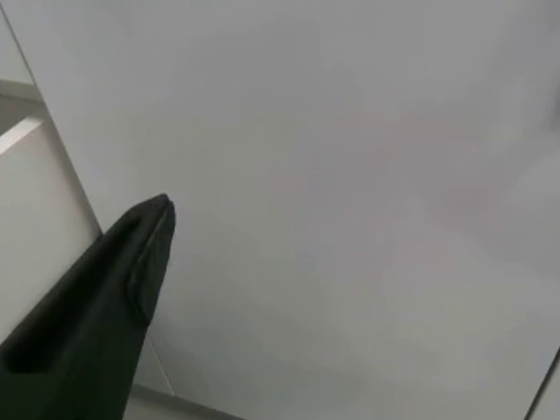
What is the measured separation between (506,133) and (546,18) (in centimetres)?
6.2

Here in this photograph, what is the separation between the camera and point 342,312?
0.422m

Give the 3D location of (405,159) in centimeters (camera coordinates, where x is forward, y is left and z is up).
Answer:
(30.2, -7.3, 2.9)

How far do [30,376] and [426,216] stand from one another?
277 mm

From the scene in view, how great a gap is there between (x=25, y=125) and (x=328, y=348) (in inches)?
11.96

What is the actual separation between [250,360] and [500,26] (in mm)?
402

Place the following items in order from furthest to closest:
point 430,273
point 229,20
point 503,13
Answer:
point 430,273
point 229,20
point 503,13

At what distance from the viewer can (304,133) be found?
320 millimetres

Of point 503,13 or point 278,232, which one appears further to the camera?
point 278,232

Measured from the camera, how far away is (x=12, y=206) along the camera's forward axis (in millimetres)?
432

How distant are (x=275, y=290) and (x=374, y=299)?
0.086 meters

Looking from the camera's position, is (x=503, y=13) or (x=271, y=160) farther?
(x=271, y=160)

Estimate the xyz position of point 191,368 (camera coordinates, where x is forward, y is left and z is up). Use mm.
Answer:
(600, 97, -177)

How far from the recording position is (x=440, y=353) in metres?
0.407

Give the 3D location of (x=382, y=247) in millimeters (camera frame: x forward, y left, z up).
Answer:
(357, -71, -26)

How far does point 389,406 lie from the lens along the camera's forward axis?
0.485m

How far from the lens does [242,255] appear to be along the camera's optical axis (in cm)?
42.6

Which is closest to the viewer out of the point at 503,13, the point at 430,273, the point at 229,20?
the point at 503,13

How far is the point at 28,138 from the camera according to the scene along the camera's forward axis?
425 mm

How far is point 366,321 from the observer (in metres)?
0.418

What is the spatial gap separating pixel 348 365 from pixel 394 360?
4.8cm

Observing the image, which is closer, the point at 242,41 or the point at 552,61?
the point at 552,61

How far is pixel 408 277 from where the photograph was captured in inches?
14.37
